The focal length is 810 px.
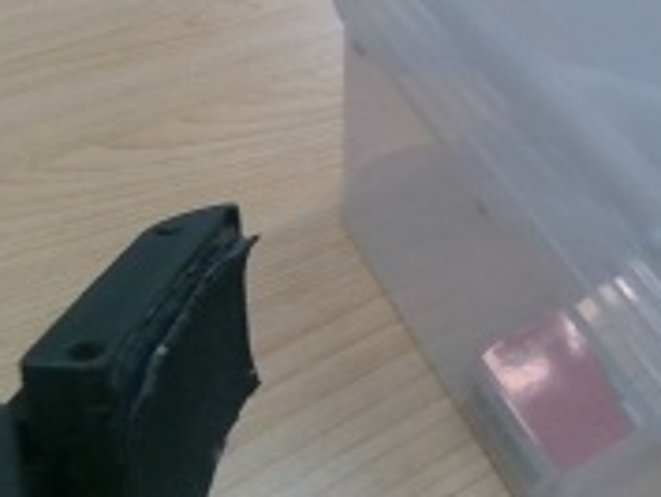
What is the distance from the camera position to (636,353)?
138 mm

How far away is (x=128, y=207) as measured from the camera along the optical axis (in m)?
0.279

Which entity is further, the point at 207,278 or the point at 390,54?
the point at 390,54

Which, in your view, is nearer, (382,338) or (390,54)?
(390,54)

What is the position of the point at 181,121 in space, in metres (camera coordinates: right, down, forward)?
(-0.054, -0.047, 0.306)

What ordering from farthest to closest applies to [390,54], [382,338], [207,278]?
1. [382,338]
2. [390,54]
3. [207,278]

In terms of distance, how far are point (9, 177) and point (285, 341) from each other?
0.113 metres

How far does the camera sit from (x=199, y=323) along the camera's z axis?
0.084 meters

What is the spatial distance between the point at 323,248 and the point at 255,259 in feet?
0.073

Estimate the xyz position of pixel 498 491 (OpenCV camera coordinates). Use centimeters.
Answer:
(4.7, 6.8, 22.5)

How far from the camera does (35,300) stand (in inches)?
10.10

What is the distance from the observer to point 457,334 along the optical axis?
0.233m

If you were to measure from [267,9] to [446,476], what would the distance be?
0.213 metres

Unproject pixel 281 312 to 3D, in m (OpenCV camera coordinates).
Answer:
(-0.014, 0.019, 0.257)

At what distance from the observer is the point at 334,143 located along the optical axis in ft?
0.991

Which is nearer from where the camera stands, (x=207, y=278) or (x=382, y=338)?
(x=207, y=278)

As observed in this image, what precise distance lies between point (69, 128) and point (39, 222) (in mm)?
43

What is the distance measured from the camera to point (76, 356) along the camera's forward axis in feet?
0.238

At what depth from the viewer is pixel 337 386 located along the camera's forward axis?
24.2 cm

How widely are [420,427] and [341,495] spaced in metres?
0.030

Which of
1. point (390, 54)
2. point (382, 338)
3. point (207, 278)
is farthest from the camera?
point (382, 338)

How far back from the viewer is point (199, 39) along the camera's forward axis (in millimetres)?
334

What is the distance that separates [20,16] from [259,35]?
94 millimetres
